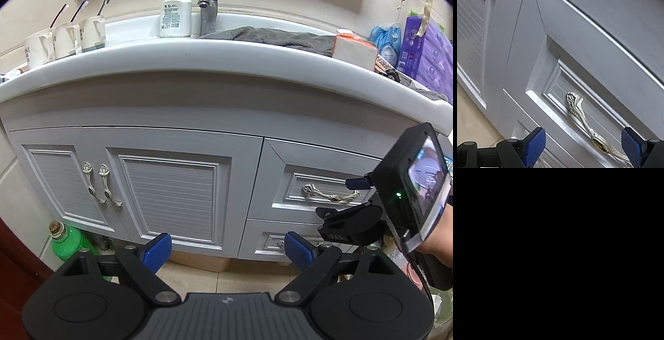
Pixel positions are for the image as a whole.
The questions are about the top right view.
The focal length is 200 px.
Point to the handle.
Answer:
[600, 143]

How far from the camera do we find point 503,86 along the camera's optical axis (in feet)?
1.015

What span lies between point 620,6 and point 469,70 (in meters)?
0.356

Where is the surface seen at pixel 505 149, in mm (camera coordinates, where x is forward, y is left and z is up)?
(88, 27, -31)

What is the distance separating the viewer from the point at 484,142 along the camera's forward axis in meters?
0.647

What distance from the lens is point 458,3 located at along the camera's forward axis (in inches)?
11.29

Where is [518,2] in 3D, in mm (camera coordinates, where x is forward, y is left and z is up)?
(195, 46, 87)

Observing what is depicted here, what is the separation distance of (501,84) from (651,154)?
10.90 inches

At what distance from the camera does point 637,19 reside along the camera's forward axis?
0.128m

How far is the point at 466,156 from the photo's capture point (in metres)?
0.075

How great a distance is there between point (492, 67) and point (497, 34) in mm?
72

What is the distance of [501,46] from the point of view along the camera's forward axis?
25.7 centimetres

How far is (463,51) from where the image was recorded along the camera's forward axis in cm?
36.6

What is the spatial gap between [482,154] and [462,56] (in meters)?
0.359

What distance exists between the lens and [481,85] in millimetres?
381
